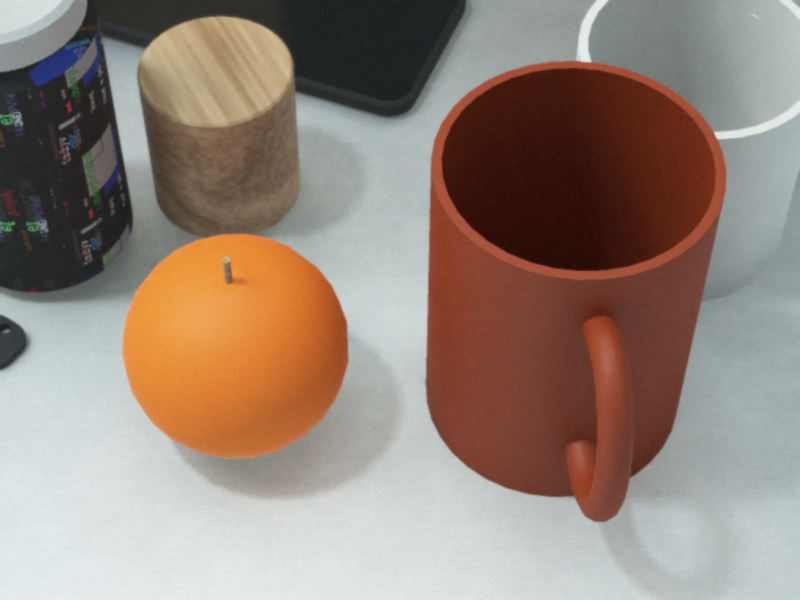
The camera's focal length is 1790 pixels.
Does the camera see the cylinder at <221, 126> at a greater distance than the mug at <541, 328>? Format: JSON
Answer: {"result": true}
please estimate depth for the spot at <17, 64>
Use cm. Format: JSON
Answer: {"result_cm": 53.3}
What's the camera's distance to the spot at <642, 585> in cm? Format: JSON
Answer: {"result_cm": 54.9}
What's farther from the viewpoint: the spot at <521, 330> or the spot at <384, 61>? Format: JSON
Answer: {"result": "spot at <384, 61>"}
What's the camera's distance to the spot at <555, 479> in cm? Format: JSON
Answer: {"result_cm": 56.1}
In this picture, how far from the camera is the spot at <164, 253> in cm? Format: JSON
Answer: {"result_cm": 63.0}
